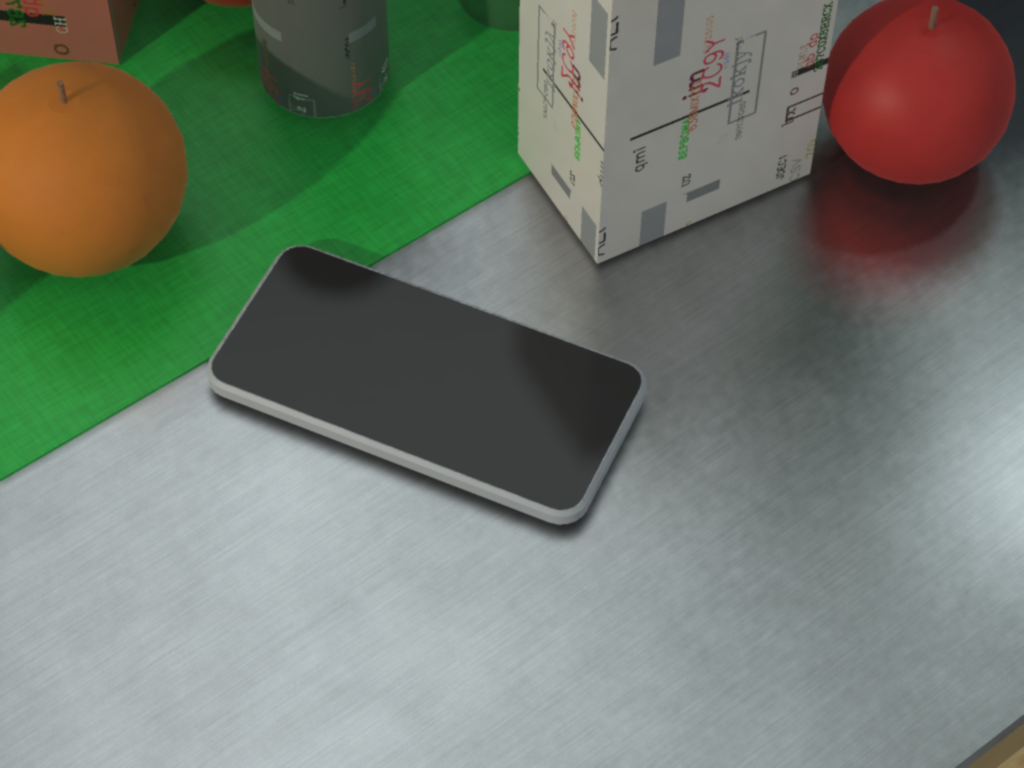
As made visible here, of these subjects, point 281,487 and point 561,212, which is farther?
point 561,212

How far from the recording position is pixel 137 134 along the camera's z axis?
88.3 centimetres

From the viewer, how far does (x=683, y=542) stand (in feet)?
2.829

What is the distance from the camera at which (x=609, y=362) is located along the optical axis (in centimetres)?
89.7

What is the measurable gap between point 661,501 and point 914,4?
8.66 inches

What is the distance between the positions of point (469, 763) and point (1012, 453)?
0.235 meters

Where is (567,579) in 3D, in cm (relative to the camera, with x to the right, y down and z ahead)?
(2.0, 6.9, 85.3)

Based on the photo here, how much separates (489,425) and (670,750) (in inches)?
5.56

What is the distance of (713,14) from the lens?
2.792ft

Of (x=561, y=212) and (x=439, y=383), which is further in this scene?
(x=561, y=212)

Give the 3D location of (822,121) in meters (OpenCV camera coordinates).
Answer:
(0.126, -0.107, 0.980)

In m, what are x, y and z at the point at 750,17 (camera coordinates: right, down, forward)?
(0.085, -0.131, 0.863)

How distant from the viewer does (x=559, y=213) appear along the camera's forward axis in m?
0.951

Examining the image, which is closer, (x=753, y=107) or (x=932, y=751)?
(x=932, y=751)

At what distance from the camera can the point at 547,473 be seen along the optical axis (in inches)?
34.15

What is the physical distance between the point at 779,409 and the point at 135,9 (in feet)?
1.071

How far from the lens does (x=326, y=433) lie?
88.3cm

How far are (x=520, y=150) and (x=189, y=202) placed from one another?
0.133 m

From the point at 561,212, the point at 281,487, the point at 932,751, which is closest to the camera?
the point at 932,751

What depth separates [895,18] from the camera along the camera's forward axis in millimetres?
921

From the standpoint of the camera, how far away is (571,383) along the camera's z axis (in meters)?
0.891

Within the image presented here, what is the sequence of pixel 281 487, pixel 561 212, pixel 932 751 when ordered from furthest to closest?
1. pixel 561 212
2. pixel 281 487
3. pixel 932 751

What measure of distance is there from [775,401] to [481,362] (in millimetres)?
111
